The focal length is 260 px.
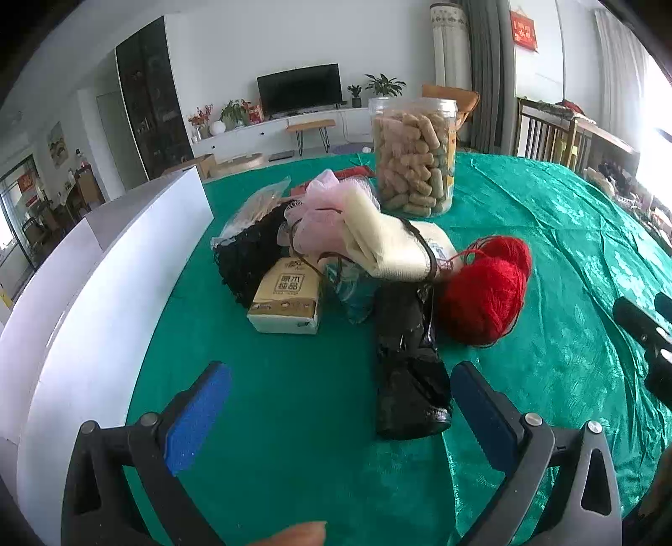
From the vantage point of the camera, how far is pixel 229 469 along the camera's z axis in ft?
0.419

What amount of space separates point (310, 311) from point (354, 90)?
2.790 metres

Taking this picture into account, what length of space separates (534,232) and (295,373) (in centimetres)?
32.7

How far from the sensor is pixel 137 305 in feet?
0.689

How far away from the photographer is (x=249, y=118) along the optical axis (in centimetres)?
222.1

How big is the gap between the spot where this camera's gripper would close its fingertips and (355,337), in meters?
0.064

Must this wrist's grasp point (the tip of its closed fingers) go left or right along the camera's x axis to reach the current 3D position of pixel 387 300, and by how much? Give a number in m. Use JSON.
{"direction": "right", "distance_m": 0.034}

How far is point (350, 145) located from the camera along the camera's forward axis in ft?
7.442

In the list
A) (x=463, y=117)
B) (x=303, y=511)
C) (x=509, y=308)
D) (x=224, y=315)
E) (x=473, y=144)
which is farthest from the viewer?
(x=473, y=144)

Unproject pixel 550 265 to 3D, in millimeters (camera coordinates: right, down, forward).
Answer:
(235, -27, 217)

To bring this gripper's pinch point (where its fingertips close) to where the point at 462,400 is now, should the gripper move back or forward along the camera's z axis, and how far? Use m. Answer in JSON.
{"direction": "back", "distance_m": 0.039}

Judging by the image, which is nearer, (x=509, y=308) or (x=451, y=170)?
(x=509, y=308)

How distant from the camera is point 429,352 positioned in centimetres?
14.2

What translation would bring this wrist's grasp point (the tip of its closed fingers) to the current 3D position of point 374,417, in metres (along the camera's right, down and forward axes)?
(0.022, 0.046, 0.020)

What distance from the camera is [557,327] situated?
165mm

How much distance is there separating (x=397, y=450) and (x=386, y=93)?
2877 millimetres

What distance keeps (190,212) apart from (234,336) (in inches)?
9.17

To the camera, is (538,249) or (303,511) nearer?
(303,511)

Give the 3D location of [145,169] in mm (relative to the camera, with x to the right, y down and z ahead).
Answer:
(-2524, -1572, 2395)

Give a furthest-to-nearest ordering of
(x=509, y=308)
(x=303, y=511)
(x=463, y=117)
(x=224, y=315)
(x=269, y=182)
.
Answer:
(x=463, y=117) > (x=269, y=182) > (x=224, y=315) > (x=509, y=308) > (x=303, y=511)

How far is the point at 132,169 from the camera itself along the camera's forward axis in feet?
7.724

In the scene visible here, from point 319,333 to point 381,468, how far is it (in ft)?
0.362

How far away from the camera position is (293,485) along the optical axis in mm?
119

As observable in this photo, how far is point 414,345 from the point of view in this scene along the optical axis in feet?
0.481

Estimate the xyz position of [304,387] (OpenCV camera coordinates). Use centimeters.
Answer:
(-2.4, 6.7, 16.9)

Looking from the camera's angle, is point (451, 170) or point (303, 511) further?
point (451, 170)

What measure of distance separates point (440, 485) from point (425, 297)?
4.84 inches
